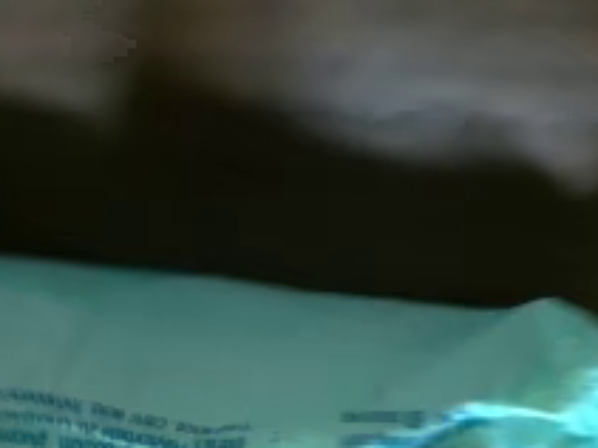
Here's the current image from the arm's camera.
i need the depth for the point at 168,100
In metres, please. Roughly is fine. Approximately 0.11 metres.
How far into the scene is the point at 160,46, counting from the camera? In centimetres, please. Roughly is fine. Looks like 11 centimetres.
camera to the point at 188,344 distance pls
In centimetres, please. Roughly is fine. Close to 10 centimetres.
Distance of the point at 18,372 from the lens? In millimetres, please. The point at 18,372 sits about 96 millimetres away.
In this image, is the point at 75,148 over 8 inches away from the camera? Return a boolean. False
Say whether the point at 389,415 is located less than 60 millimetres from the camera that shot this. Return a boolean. False
